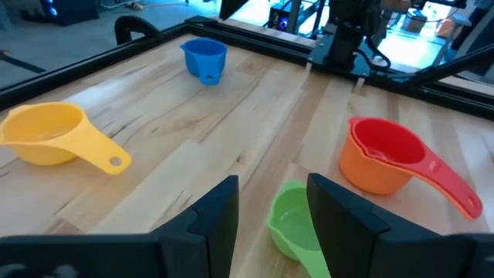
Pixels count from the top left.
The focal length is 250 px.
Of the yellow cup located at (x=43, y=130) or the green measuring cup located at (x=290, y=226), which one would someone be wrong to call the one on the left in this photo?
The green measuring cup

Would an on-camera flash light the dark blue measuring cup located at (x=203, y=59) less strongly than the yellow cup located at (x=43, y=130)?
Yes

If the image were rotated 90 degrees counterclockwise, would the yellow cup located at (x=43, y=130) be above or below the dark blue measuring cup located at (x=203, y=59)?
Below

